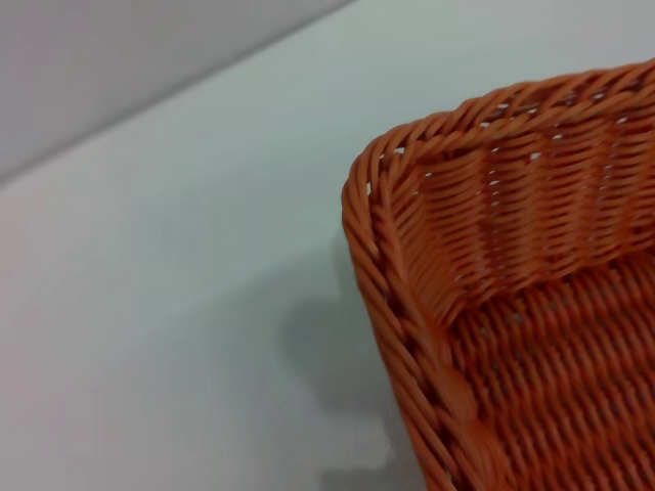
- depth of point (209, 271)
Report lengths in inches. Roughly is fine. Leave out the unit.
= 15
- Determine whether point (281, 438) is positioned farther from the camera than point (32, 320). True or false?
= False.
- depth of point (428, 24) relative to point (570, 132), how much more
Report lengths in inches. Roughly is fine. Leave out the unit.
= 6
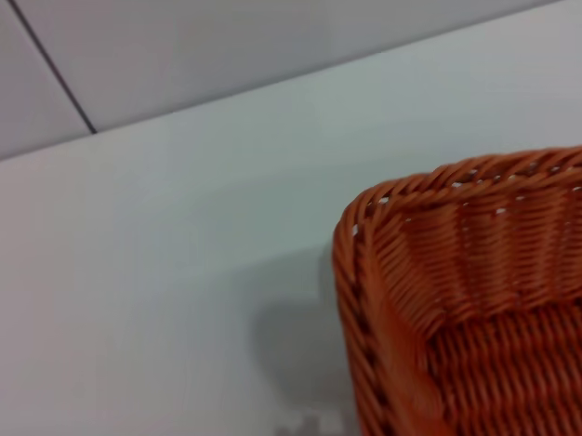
- depth of the orange basket at (459, 272)
Report lengths in inches. Roughly is fine. Leave out the unit.
= 13
- Determine whether point (151, 18) is positioned farther from the camera than point (149, 409). True or false?
= True.
